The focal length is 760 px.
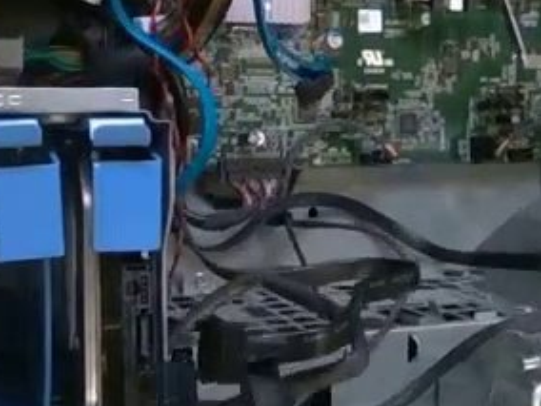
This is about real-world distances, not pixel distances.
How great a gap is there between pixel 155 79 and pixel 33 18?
8.5 centimetres

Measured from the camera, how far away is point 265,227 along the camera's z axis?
385mm

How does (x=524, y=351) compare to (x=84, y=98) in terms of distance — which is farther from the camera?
(x=524, y=351)

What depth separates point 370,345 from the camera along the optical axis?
31.1 cm

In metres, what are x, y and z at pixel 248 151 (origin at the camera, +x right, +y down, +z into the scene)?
(-0.011, -0.025, 0.368)

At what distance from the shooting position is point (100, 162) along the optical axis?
208 mm

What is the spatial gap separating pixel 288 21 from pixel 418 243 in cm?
13.4

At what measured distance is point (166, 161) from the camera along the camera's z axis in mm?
221

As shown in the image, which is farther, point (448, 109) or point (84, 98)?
point (448, 109)

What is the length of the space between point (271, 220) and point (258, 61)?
3.08 inches

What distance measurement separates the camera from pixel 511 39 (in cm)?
42.7

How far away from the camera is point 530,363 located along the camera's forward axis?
27.2cm

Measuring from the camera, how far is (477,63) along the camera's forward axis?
42.0 cm

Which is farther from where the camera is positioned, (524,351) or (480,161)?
(480,161)

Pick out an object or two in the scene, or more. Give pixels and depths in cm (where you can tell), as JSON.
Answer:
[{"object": "dark wire", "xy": [220, 347]}, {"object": "blue cable", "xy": [204, 103]}, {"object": "disk", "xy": [126, 203], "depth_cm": 21.2}]

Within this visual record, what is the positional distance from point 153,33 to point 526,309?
0.668 feet

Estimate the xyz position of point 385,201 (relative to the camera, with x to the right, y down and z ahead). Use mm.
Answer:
(60, -2, 418)

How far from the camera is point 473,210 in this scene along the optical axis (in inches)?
17.34
